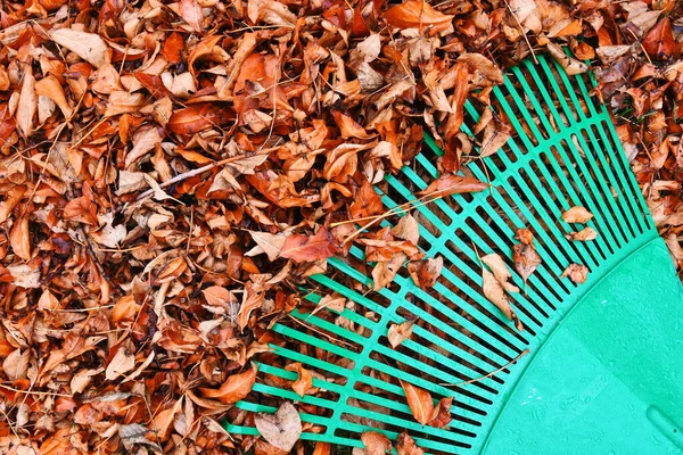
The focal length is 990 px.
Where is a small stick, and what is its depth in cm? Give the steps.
Location: (200, 171)
Edge pixels: (136, 198), (278, 147)
Size in the image = √((278 − 136)² + (198 − 147)²) = 151 px
Real size ≈ 15.3 cm
Distance = focal length × real size / size in the image = 990 × 15.3 / 151 = 100.3 cm
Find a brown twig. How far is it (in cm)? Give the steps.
Location: (488, 374)
Edge pixels: (439, 385), (529, 352)
Size in the image = √((529 − 439)² + (385 − 352)²) = 96 px
Real size ≈ 10.3 cm
Distance = focal length × real size / size in the image = 990 × 10.3 / 96 = 106.2 cm
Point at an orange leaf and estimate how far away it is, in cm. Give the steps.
Location: (452, 185)
Edge pixels: (416, 193), (487, 184)
Size in the image = √((487 − 416)² + (193 − 184)²) = 72 px
Real size ≈ 7.6 cm
Distance = focal length × real size / size in the image = 990 × 7.6 / 72 = 104.5 cm
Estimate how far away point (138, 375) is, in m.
1.027
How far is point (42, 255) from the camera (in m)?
1.054
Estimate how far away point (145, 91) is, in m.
1.019
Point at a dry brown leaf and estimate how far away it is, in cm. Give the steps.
Location: (27, 104)
Edge pixels: (25, 137), (30, 66)
Size in the image = √((30 − 25)² + (137 − 66)²) = 71 px
Real size ≈ 7.4 cm
Distance = focal length × real size / size in the image = 990 × 7.4 / 71 = 103.2 cm
